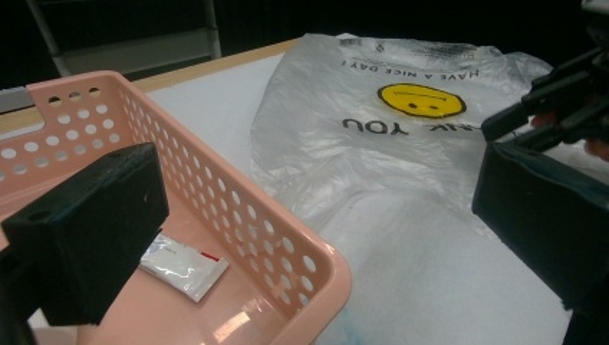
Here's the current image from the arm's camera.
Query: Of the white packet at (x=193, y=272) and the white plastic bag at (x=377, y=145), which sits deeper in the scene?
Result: the white plastic bag
